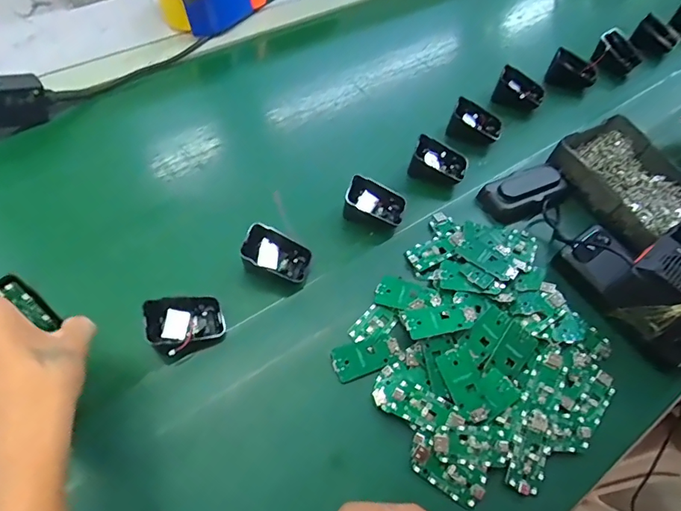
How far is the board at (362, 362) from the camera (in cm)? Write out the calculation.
Opposite edges: (333, 368), (393, 348)
Actual span ≈ 6.0 cm
Span in the image = √((393 - 333)² + (368 - 348)²) = 63 px
Focal length ≈ 460 px
Depth = focal length · actual span / span in the image = 460 · 6.0 / 63 = 43.8 cm
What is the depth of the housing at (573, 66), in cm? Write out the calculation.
Opposite edges: (551, 61), (594, 82)
Actual span ≈ 7.4 cm
Span in the image = √((594 - 551)² + (82 - 61)²) = 48 px
Depth = focal length · actual span / span in the image = 460 · 7.4 / 48 = 70.9 cm
